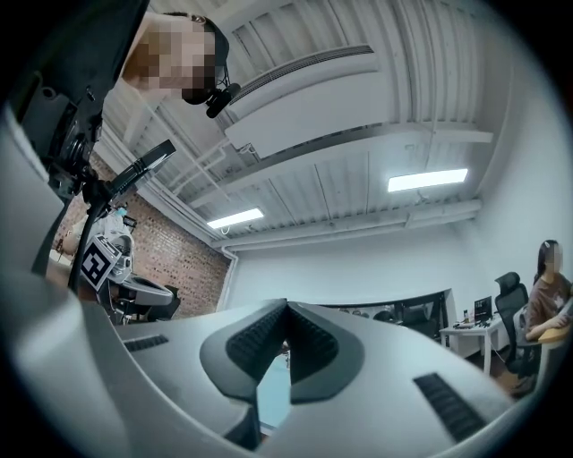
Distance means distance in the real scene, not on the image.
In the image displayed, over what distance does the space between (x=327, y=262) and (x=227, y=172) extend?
2171 millimetres

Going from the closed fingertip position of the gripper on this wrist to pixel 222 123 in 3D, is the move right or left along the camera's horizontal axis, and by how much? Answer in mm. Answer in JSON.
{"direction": "left", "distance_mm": 703}

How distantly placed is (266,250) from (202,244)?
4.669ft

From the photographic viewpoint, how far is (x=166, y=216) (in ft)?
6.441

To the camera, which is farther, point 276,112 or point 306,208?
point 306,208

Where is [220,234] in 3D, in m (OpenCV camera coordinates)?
(-1.403, 0.166, 2.701)

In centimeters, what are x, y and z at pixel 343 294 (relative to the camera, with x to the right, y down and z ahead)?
(90.1, 107.4, 190.5)

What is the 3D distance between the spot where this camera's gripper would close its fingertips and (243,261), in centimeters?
322.4

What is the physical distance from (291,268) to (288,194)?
1386 mm

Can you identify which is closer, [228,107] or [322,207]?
[228,107]

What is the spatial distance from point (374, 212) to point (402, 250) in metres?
0.804

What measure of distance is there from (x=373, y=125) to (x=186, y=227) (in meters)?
3.344

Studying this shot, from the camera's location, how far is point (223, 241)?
9.082 feet

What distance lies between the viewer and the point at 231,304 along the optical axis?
2571 millimetres

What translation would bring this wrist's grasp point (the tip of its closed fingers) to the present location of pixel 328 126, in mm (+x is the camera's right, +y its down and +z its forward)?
(369, -927, 874)

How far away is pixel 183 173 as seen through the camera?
58.99 inches

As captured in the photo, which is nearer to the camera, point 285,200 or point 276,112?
point 276,112

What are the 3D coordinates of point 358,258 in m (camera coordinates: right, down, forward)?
(1.212, 0.538, 2.070)

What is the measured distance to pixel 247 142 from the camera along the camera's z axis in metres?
1.163

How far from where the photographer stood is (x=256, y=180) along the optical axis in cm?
155.2

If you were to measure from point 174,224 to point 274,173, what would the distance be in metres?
2.164

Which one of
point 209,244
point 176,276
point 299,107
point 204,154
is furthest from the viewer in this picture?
point 209,244

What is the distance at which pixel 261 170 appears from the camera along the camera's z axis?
1437 mm

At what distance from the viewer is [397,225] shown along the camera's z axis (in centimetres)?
162.8

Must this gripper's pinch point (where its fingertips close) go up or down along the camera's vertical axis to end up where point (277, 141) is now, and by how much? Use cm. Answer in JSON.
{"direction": "up", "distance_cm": 86.1}

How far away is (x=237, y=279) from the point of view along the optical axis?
112.40 inches

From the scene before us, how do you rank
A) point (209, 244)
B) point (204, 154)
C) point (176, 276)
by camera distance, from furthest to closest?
point (209, 244) > point (176, 276) > point (204, 154)
